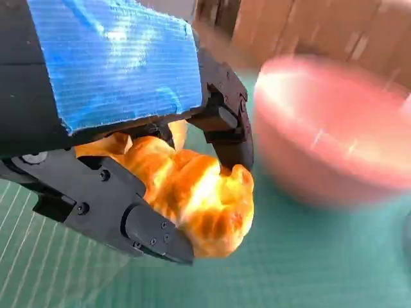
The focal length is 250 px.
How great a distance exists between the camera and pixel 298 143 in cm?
21.1

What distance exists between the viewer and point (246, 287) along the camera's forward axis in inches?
7.82

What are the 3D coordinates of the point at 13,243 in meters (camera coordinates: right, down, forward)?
(-0.145, 0.066, 0.189)

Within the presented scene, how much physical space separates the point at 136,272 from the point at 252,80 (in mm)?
426

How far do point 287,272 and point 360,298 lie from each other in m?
0.06

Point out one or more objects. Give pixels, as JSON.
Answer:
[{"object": "bread", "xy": [198, 205]}, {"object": "bowl", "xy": [335, 128]}]

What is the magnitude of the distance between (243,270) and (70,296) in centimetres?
13.0

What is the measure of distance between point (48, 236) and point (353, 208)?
311mm

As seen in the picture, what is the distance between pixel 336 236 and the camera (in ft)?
0.84

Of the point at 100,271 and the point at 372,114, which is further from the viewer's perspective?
the point at 372,114

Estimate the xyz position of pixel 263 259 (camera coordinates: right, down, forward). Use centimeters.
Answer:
(5.2, 9.1, 22.0)

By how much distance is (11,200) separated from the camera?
0.700ft

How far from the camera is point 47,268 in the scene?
0.593 feet

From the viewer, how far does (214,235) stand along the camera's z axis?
4.60 inches

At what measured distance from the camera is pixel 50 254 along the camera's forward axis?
18.8 cm

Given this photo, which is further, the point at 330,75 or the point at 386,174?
the point at 330,75

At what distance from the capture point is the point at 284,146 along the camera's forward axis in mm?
226
